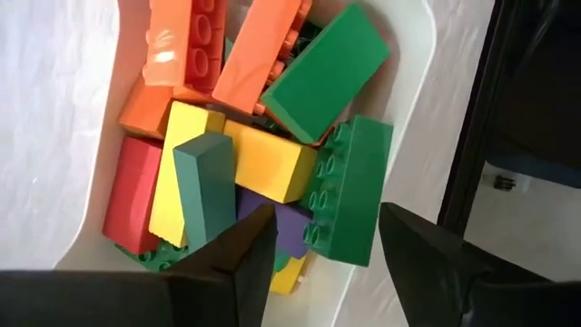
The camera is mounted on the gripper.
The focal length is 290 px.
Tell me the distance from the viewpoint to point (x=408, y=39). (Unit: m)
Approx. 0.13 m.
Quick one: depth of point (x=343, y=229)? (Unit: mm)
Approx. 126 mm.
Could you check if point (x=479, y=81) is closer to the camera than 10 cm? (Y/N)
N.
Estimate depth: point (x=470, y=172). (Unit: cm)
Approx. 22 cm.
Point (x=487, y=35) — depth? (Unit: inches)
Approx. 8 in.
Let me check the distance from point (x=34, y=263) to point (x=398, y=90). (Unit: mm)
Approx. 275 mm.
